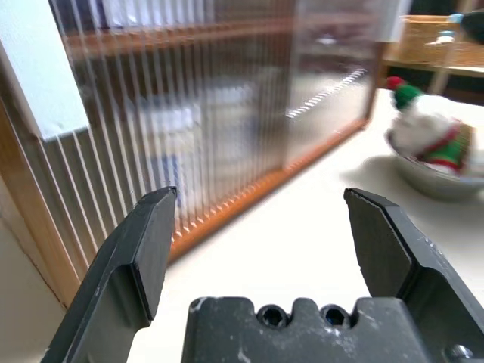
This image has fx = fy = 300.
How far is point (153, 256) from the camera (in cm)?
8.0
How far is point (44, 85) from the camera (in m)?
0.12
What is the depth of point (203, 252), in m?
0.25
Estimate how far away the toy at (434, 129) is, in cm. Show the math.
Physical size ≈ 7.2 cm
Edge pixels: (421, 162), (447, 99)
Size in pixels = √((447 − 421)² + (162 − 99)²) = 68 px
Distance from the camera = focal length × physical size / size in pixels = 300 × 7.2 / 68 = 31.8 cm
